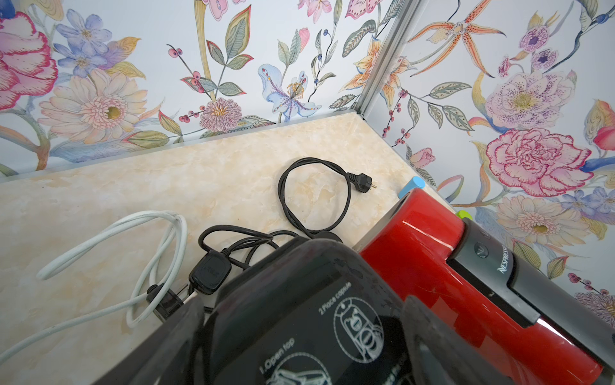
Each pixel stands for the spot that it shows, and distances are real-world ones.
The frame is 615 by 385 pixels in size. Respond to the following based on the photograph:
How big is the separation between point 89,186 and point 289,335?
415 millimetres

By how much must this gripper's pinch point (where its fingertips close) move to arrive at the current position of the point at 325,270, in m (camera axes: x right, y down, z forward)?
(0.010, -0.014, 0.007)

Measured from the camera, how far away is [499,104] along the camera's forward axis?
0.468 meters

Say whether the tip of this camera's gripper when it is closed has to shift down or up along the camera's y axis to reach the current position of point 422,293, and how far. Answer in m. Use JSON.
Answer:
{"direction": "down", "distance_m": 0.044}

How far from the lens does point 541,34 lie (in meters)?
0.396

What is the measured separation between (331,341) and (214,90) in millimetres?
449

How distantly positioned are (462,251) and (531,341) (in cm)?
7.3

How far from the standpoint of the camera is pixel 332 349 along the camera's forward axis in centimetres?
8.2

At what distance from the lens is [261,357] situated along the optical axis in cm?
7.8

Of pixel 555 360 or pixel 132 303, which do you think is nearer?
pixel 555 360

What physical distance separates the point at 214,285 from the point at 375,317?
23.4cm

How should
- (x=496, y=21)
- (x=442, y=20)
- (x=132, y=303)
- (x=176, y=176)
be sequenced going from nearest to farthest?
(x=132, y=303)
(x=176, y=176)
(x=496, y=21)
(x=442, y=20)

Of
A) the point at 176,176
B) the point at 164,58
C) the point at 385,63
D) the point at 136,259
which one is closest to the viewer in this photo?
the point at 136,259

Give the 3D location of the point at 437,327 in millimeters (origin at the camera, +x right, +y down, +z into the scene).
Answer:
(47, 46, 76)

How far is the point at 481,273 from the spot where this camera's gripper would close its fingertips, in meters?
0.170

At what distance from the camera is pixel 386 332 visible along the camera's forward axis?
0.091 metres

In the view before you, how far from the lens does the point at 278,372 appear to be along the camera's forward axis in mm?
76

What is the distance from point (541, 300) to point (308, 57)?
0.515 meters

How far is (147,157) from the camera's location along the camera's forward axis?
1.279 ft

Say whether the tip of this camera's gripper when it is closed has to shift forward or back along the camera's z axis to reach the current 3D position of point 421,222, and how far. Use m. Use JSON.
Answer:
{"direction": "forward", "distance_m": 0.106}

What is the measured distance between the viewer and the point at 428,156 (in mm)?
619

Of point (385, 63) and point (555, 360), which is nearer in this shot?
point (555, 360)

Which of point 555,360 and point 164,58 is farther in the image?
point 164,58

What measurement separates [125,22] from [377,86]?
2.004 ft

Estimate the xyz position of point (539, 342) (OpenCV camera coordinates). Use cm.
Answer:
(17.9, 11.0, 16.4)

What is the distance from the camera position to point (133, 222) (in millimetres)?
233

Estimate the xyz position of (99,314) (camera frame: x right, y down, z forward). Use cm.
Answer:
(-23.4, 13.6, 24.5)
